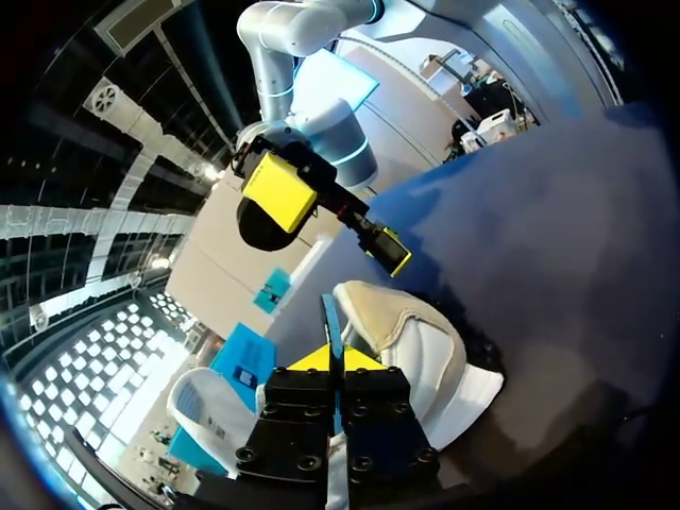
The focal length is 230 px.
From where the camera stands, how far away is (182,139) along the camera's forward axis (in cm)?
376.7

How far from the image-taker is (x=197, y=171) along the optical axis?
15.949ft

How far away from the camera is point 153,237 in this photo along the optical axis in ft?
16.356

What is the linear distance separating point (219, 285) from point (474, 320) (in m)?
2.483

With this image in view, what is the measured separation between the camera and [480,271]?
0.191 m

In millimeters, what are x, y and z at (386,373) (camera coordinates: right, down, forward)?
(20, 47, 83)

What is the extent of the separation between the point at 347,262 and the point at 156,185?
5.861m

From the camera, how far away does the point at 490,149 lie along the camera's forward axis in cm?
29.6

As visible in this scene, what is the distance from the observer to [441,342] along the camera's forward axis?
0.348 feet

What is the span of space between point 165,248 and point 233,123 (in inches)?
160.31

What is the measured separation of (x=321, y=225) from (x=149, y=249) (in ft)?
20.080

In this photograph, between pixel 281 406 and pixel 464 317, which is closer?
pixel 281 406

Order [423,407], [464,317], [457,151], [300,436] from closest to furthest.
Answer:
[300,436] → [423,407] → [464,317] → [457,151]

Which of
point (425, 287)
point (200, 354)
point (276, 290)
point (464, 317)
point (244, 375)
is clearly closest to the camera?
point (464, 317)

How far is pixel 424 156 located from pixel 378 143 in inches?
21.57

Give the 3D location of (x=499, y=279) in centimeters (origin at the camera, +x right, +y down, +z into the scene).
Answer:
(14.5, 1.7, 16.2)

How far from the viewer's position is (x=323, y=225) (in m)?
2.151

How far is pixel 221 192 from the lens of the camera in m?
1.967

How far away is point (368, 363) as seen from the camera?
0.095 metres

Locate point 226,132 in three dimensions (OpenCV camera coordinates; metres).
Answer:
(-2.882, -3.327, 4.623)

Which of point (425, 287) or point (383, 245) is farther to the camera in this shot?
point (425, 287)

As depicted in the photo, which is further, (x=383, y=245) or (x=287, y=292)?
(x=287, y=292)

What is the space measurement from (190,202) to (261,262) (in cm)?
475.5
